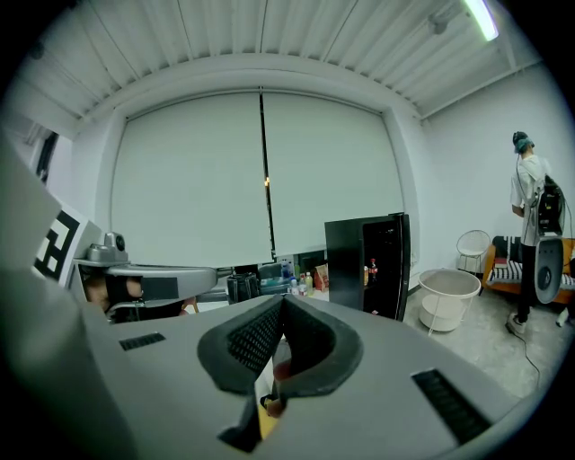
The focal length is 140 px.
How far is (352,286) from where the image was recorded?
27.54 inches

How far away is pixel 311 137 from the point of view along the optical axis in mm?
1219

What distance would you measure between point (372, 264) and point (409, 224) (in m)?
0.356

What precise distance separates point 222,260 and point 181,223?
48.2 cm

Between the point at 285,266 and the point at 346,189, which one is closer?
the point at 346,189

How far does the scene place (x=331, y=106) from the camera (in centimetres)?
128.0

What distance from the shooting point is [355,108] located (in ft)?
4.447

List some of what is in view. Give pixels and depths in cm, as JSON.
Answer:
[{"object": "backpack", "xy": [240, 288], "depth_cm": 96.6}]

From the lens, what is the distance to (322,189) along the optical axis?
1.229m

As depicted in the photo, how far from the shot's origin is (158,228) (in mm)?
955

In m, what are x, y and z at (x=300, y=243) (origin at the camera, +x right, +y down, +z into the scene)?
(0.133, 0.146, 1.186)

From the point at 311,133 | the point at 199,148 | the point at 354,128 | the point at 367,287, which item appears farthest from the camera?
the point at 354,128

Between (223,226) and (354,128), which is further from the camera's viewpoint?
(354,128)

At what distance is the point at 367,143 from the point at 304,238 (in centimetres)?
142.0

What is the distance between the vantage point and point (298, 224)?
1.184 m

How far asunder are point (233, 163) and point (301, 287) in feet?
4.015

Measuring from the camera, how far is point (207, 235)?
41.22 inches

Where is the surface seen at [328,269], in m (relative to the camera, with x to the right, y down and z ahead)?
(0.320, 0.325, 0.961)
